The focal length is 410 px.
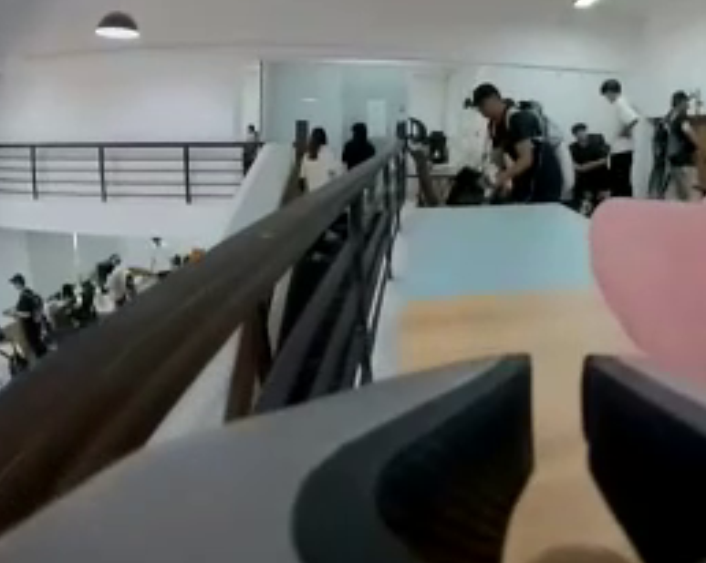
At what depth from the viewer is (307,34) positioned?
5.311 m

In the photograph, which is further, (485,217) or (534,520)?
(485,217)

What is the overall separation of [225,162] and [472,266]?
559.2 cm

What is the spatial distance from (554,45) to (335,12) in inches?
125.11

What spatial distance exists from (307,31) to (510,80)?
2919 mm

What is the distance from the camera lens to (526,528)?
43.0 centimetres

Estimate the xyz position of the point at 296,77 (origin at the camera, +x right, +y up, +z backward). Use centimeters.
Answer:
(-107.7, 311.4, -645.9)

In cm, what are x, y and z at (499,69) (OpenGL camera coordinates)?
(183.4, 288.0, -495.9)

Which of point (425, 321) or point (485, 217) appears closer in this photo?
point (425, 321)

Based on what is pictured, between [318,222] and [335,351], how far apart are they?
0.398m

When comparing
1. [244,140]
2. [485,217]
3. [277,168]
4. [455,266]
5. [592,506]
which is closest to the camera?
[592,506]

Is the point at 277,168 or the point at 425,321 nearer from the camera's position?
the point at 425,321

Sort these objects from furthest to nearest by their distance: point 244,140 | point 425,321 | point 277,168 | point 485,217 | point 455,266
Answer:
point 244,140
point 277,168
point 485,217
point 455,266
point 425,321

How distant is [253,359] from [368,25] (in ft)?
14.148

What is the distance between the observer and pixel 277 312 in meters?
4.857

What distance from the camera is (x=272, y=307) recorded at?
4.800 metres

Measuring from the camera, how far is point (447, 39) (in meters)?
5.001

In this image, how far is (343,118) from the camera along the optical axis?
6667mm

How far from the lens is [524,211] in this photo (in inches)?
76.76

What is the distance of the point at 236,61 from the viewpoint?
569.2cm

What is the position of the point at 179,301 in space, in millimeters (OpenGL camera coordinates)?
(-165, -24, -434)

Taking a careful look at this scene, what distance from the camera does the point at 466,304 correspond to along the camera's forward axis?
1008mm

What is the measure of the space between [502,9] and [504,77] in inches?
40.20
